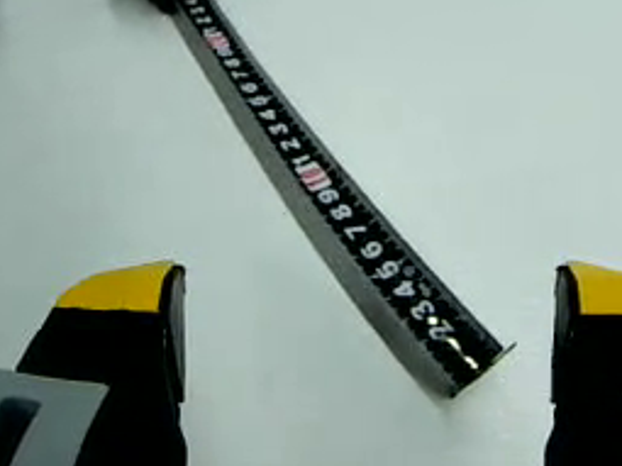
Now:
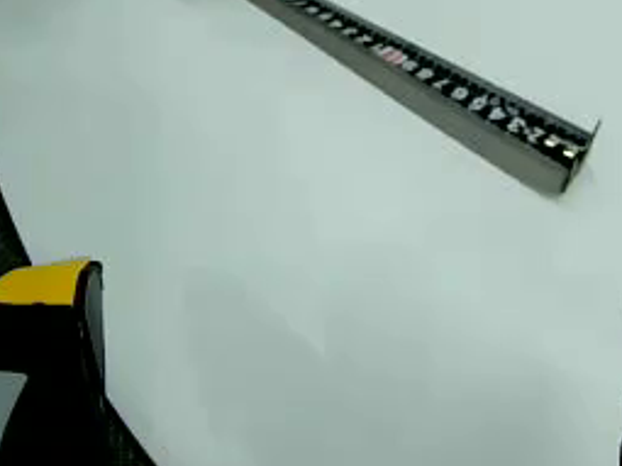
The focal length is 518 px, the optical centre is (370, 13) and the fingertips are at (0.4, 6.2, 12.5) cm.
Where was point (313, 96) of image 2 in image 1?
[224, 185]
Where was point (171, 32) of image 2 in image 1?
[112, 70]
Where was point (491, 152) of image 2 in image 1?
[386, 325]
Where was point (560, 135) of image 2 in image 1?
[467, 339]
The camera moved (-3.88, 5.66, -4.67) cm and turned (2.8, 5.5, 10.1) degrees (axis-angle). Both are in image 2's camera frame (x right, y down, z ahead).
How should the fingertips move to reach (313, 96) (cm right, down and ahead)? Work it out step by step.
Match in image 1: (224, 185)
Lens distortion: too large to triangulate
Depth ≈ 22.9 cm
Right of the camera = (x - centre x) · depth / focal length = (313 - 370) · 22.9 / 518 = -2.5 cm
Down from the camera = (y - centre y) · depth / focal length = (96 - 13) · 22.9 / 518 = 3.7 cm
Offset = (right, down, depth) - fingertips = (-2.5, 3.7, 22.9) - (0.4, 6.2, 12.5) = (-2.9, -2.5, 10.4) cm
Between the fingers? no
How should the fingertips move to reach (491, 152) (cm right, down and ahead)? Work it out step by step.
Match in image 1: (386, 325)
Lens distortion: too large to triangulate
Depth ≈ 19.9 cm
Right of the camera ≈ 4.9 cm
Down from the camera ≈ 5.6 cm
Offset = (right, down, depth) - fingertips = (4.9, 5.6, 19.9) - (0.4, 6.2, 12.5) = (4.5, -0.6, 7.4) cm
Between the fingers? no
